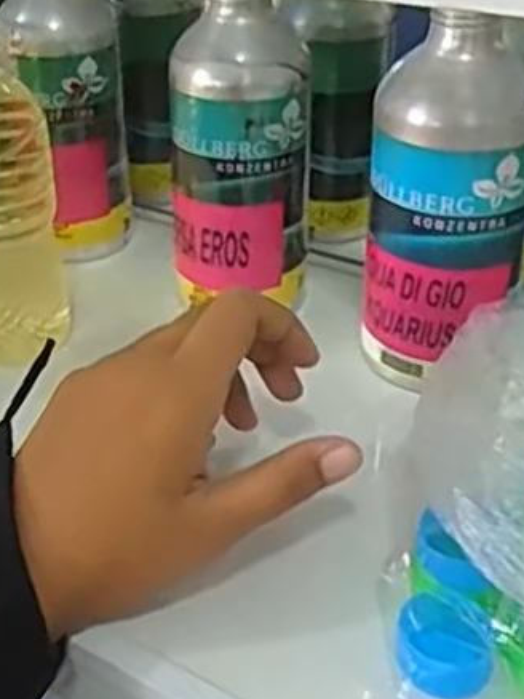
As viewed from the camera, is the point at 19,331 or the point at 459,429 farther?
the point at 19,331

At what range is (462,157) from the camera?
427mm

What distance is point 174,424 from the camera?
34.7cm

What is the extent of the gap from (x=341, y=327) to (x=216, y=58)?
16.4cm

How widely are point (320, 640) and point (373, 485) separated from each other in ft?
0.255

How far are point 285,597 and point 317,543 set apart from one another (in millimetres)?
31

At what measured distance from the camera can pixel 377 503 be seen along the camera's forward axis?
0.416 meters

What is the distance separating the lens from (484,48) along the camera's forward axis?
414 millimetres

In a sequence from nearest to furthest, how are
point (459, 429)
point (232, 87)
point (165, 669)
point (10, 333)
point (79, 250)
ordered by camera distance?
point (165, 669) < point (459, 429) < point (232, 87) < point (10, 333) < point (79, 250)

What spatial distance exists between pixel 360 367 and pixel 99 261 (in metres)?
0.180

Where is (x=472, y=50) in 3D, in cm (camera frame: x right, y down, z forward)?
(9.0, -12.8, 41.4)

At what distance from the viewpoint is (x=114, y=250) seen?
60.0 cm

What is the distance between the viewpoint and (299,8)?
0.547m

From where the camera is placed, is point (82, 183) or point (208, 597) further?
point (82, 183)

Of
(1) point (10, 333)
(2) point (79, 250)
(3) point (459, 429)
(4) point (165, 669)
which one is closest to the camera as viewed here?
(4) point (165, 669)

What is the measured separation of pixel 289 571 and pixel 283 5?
32.2cm

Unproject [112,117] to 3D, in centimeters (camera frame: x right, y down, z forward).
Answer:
(-8.7, -13.5, 55.4)

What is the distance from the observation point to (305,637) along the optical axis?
0.369 m

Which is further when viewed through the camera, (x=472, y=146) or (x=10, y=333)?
(x=10, y=333)

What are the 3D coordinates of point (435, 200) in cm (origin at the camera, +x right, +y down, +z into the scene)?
(7.5, -6.6, 43.2)

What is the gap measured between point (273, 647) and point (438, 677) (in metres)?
0.057

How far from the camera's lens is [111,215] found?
586 mm

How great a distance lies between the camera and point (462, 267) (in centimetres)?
45.1
